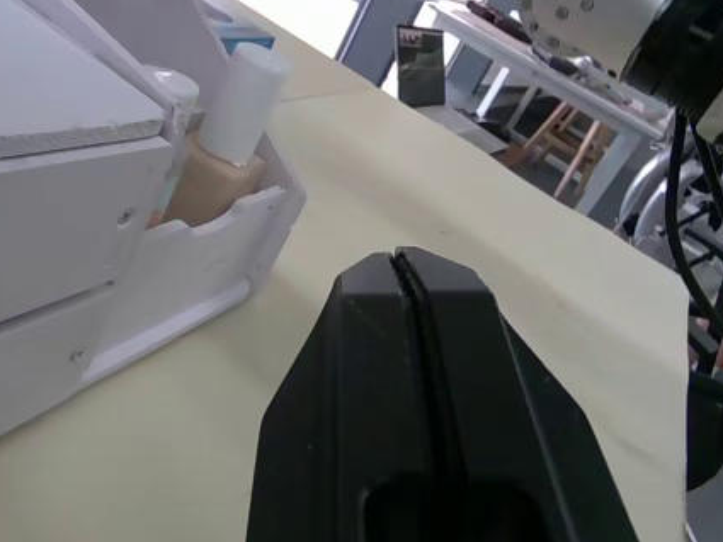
Give your best guess for how wide the white cap seen at (242, 106) is.
2.4 centimetres.
How long is the white cap seen at (242, 106) at its longest point?
4.8 centimetres.
Work out how far the beige foundation bottle is from the camera's viewpoint.
27.5 centimetres.
